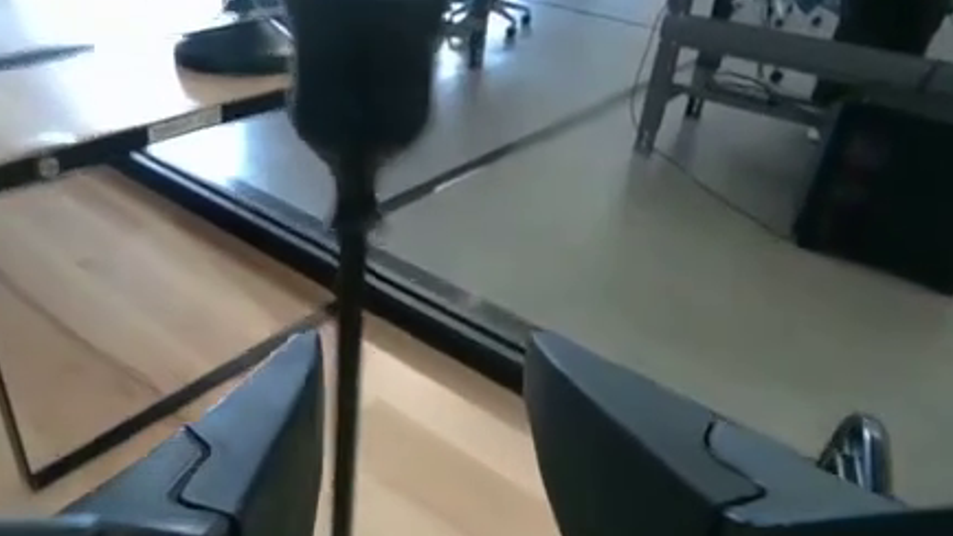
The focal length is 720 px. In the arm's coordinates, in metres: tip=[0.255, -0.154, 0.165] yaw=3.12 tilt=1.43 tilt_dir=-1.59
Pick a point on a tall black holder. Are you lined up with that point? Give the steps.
Tall black holder: pixel (363, 1)
Where the gripper would land if lowered vertically: below the image
Error right in the image ~ -0.012 m
Error up in the image ~ 0.022 m
Image right, in the arm's axes = (cos(yaw), sin(yaw)) = (cos(3.12), sin(3.12)) = (-1.000, 0.022)
Image up, in the arm's axes = (-sin(yaw), cos(yaw)) = (-0.022, -1.000)
Move = error right * image right + error up * image up = -0.012 * (-1.000, 0.022) + 0.022 * (-0.022, -1.000) = (0.012, -0.022) m
Goal = tip + move = (0.255, -0.154) + (0.012, -0.022) = (0.267, -0.176) m
Distance to move = sqrt(0.012**2 + (-0.022)**2) = 0.025 m
Lined up (within 0.02 m)? 0.025 >= 0.02, so no
